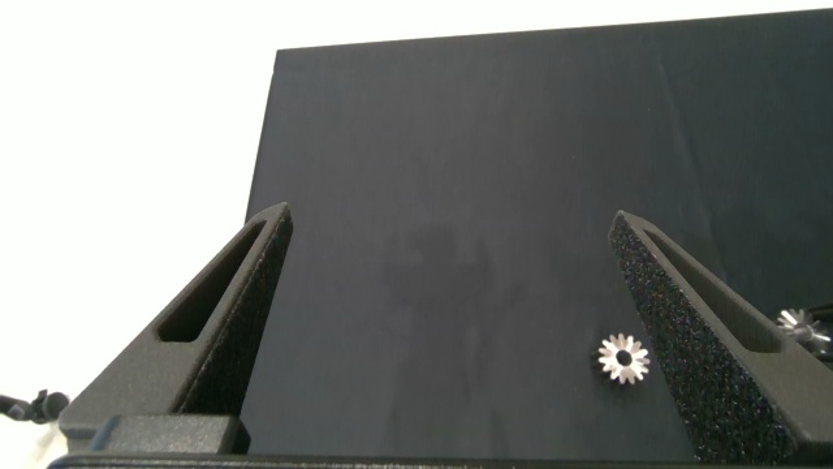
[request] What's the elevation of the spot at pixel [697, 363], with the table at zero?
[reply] approx. 39.6 cm
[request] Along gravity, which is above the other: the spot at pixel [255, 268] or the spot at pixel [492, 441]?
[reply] the spot at pixel [255, 268]
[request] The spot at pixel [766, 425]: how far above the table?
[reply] approx. 41.0 cm
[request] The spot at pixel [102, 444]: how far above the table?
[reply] approx. 42.5 cm
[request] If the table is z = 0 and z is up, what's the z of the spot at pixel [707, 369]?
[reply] approx. 39.9 cm
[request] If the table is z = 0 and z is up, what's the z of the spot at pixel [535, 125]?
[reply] approx. 0.0 cm
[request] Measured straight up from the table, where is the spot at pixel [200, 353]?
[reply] approx. 41.8 cm
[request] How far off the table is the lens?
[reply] approx. 49.0 cm
